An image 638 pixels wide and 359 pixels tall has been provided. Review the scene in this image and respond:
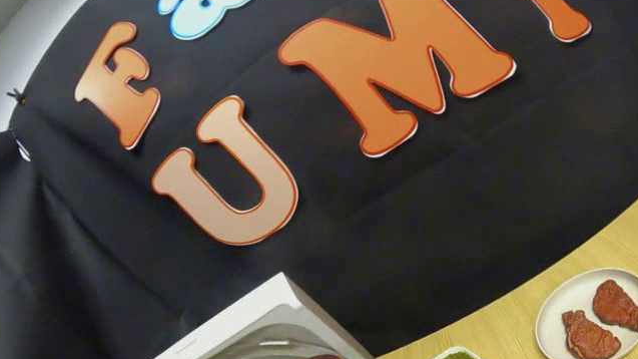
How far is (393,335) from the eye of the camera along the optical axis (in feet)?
2.380

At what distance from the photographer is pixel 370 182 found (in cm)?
63.7

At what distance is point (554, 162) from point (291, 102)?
559 mm

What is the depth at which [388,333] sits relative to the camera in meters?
0.727

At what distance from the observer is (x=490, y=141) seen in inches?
22.59

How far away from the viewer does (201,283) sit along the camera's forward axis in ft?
2.571

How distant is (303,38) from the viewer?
1.899 ft

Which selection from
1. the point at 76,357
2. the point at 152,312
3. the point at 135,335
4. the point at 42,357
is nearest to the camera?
the point at 42,357

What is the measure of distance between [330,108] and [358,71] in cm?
9.9

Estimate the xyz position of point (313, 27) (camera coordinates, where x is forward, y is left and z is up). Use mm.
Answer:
(571, 3, 341)

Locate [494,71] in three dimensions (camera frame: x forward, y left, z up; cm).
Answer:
(53.6, -33.9, 25.6)

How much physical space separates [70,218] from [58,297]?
0.309m

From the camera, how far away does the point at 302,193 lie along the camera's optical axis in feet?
2.195

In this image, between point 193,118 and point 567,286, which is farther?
point 193,118

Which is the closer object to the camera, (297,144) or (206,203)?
(297,144)

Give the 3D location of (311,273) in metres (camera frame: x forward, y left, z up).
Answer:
(0.718, 0.015, -0.244)

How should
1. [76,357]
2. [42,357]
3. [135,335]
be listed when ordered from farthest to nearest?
1. [135,335]
2. [76,357]
3. [42,357]

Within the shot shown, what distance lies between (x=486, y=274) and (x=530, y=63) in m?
0.531

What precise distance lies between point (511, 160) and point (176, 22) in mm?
786

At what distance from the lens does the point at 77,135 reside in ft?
2.412

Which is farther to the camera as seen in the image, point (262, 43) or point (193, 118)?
point (193, 118)

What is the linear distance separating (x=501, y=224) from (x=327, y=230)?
38.1cm

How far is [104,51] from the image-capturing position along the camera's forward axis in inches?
25.77
